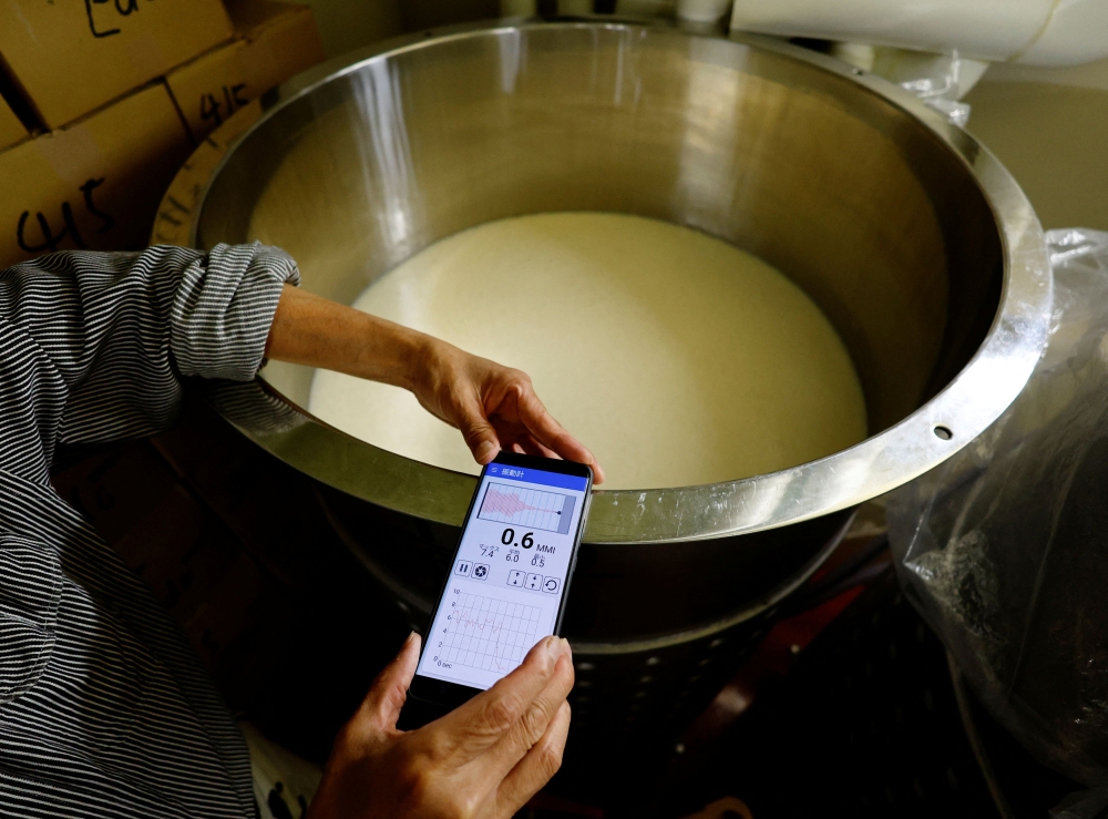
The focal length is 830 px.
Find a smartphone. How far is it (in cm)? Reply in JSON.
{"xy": [504, 576], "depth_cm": 42.7}
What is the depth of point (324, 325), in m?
0.533
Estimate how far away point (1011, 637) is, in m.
0.511
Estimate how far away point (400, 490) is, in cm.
45.6
